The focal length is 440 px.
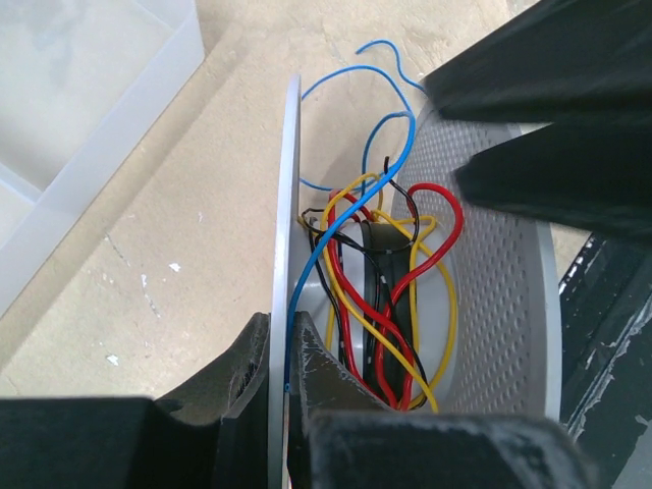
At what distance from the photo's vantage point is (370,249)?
0.539 feet

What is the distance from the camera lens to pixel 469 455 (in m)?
0.031

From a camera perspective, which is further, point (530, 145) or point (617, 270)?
point (617, 270)

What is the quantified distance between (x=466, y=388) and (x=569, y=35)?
0.348 ft

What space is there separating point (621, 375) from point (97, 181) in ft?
1.283

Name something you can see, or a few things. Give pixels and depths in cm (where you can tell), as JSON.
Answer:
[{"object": "blue cable", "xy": [403, 154]}, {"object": "white perforated spool", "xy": [501, 285], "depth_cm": 12.5}]

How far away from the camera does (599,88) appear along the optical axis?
0.068 metres

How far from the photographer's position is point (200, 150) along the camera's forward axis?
0.968ft

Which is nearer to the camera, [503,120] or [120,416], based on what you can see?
[120,416]

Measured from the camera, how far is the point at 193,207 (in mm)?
292

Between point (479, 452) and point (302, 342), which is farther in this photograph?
point (302, 342)

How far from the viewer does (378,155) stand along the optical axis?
1.040 feet

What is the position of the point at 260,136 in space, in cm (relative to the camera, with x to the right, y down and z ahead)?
(-4.6, -7.5, 30.3)

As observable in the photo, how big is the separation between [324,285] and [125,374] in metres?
0.192

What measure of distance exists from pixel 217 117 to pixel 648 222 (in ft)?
0.880

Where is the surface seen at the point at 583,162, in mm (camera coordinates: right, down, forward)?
(54, -17, 93)

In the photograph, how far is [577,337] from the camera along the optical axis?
32.9 centimetres

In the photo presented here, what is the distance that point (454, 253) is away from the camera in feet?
0.523
